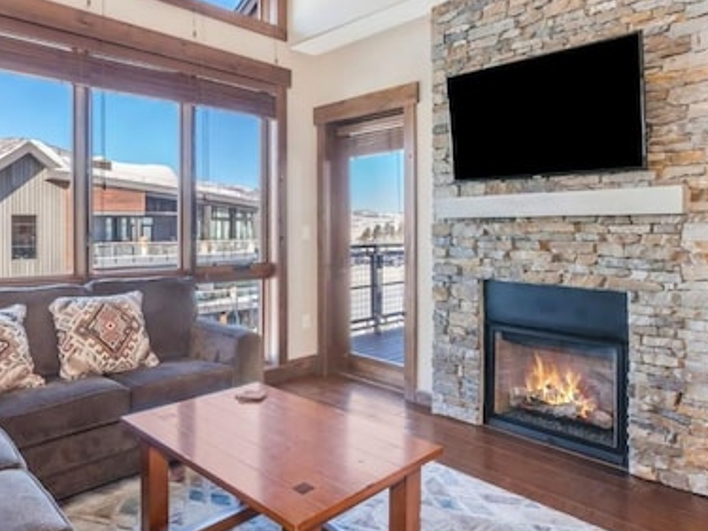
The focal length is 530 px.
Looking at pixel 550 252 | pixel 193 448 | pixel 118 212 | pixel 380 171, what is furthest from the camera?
pixel 380 171

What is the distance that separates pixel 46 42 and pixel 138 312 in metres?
1.71

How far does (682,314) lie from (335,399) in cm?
247

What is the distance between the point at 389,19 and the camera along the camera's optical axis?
150 inches

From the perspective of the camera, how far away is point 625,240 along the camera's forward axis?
274 cm

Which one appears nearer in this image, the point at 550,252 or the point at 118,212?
the point at 550,252

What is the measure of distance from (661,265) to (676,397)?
0.66 metres

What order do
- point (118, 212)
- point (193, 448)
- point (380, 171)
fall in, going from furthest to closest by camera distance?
point (380, 171)
point (118, 212)
point (193, 448)

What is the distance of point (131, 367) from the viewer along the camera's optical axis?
10.4ft

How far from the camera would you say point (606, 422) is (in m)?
3.02

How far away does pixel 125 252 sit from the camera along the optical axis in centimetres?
376

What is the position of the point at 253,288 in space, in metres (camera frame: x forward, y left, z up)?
(4.50, 0.81, -0.18)

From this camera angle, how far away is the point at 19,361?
9.14 feet

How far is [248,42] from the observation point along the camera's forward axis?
421 cm

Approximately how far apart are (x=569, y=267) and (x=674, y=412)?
0.89 meters

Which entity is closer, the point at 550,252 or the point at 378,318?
the point at 550,252

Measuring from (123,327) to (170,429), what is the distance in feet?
4.14

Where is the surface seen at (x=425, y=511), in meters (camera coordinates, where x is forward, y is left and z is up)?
(2.49, -0.33, -1.11)

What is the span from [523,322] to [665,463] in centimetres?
104

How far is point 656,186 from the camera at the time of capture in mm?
2584

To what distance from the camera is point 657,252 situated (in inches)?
103

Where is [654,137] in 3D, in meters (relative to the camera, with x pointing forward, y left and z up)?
(2.60, -1.54, 0.66)

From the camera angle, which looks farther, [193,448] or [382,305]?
[382,305]
